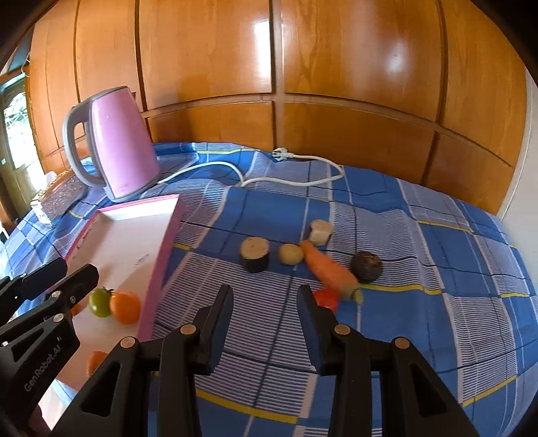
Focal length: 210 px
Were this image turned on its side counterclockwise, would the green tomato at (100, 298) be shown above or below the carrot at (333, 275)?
Below
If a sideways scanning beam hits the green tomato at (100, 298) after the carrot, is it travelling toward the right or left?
Left
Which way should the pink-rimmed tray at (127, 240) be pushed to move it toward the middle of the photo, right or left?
Right
